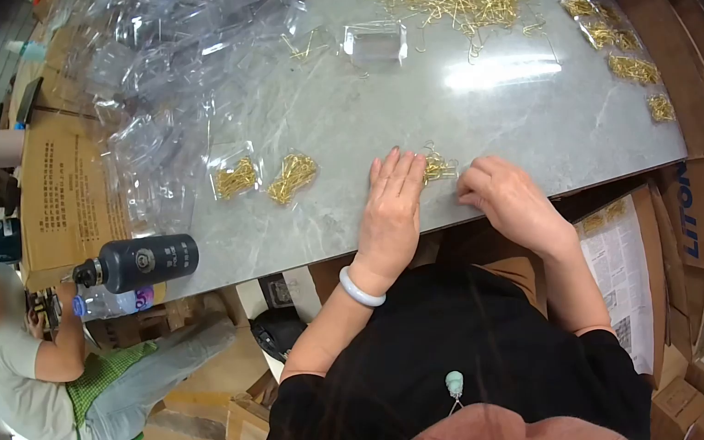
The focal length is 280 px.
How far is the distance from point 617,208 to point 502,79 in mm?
472

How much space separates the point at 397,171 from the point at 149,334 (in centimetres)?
149.4

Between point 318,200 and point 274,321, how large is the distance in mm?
426

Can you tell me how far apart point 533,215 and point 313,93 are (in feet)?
1.047

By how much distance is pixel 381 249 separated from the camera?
1.008 feet

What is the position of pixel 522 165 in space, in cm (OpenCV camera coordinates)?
(22.1, -7.6, 31.7)

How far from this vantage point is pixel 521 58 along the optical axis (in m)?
0.313

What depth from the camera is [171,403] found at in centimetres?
132.0

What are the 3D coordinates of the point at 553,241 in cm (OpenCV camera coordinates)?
(20.6, 1.8, 23.5)

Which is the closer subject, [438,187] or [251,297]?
[438,187]

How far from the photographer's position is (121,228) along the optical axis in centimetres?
37.4

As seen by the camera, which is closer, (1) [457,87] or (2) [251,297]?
(1) [457,87]

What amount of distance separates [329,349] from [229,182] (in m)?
0.272

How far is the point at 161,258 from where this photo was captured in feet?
1.088

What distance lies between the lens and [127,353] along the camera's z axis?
57.2 cm

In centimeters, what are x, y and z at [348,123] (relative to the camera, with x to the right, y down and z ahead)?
(-0.5, -12.9, 36.3)

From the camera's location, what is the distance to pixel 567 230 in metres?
0.235

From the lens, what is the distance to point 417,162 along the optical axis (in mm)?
323

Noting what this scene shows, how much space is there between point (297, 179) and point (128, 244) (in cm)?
24.9

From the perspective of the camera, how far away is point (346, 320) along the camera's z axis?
32.0 cm
